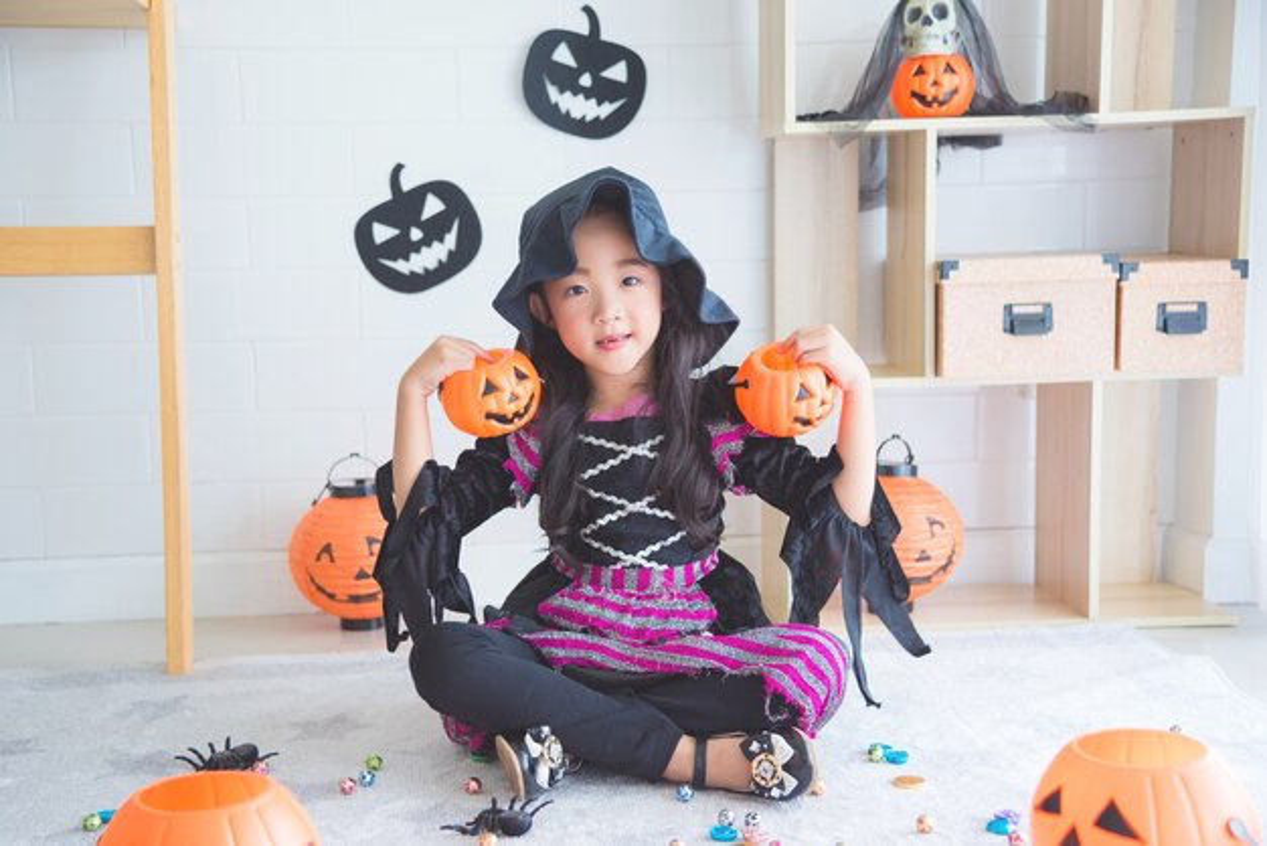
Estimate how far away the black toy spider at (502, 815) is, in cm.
189.4
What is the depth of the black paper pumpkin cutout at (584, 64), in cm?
301.0
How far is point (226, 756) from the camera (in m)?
2.12
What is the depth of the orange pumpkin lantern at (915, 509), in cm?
292.2
